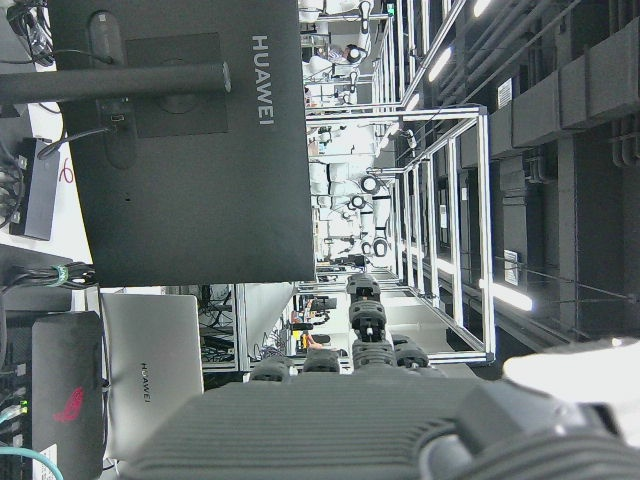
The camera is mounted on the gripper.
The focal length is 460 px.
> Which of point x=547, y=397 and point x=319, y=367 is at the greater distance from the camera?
point x=319, y=367
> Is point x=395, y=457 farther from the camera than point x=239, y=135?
no
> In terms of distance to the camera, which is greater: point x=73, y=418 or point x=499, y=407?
point x=73, y=418
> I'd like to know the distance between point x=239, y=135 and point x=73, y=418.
roughly 47.8 centimeters
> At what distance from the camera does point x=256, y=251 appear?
roughly 66.2 centimeters
